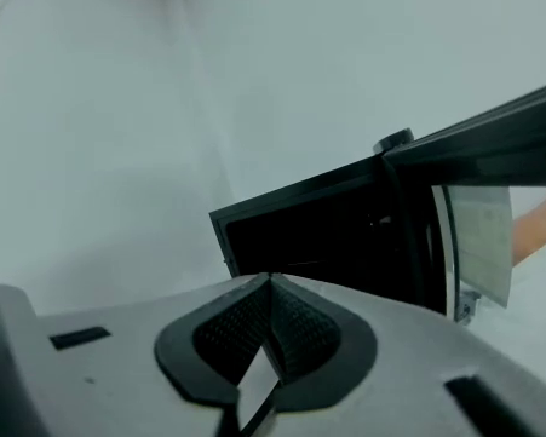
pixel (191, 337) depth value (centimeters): 5.8
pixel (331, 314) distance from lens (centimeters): 7.1
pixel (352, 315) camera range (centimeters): 6.9
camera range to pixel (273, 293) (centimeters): 10.7
